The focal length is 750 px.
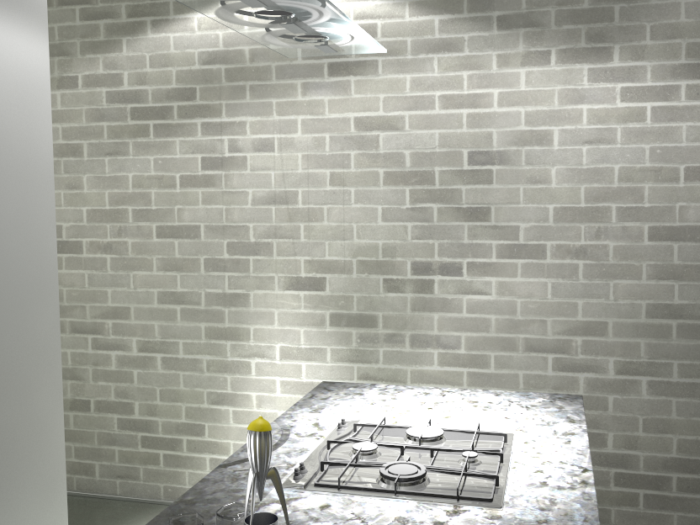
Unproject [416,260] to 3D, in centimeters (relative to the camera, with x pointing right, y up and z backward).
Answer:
(32, 1, -358)

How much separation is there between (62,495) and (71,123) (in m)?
2.02

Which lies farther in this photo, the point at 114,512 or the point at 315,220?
the point at 114,512

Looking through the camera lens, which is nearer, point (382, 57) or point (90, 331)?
point (382, 57)

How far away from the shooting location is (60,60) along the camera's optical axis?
13.1ft

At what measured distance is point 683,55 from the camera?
125 inches

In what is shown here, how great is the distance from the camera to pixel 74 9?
395cm

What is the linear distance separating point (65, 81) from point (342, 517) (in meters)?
3.23

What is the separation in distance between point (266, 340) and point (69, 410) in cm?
125

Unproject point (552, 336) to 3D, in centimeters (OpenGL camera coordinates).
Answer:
(94, -35, -344)

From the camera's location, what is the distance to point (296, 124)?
3678mm

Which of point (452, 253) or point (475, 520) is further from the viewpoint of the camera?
point (452, 253)

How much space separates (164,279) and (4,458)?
4.93 feet

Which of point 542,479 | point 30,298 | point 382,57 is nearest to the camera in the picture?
point 542,479

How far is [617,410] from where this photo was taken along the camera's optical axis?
11.1ft

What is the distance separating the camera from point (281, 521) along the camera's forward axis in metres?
1.54

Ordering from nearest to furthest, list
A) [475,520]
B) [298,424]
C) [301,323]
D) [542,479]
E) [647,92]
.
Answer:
[475,520]
[542,479]
[298,424]
[647,92]
[301,323]

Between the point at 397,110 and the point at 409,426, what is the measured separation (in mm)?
1863

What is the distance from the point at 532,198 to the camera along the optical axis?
341cm

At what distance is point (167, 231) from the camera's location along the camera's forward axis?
3.91m

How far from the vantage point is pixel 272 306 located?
3.80 meters

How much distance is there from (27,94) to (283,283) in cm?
155

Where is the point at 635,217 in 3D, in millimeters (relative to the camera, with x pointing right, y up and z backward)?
(1276, 201, -3299)
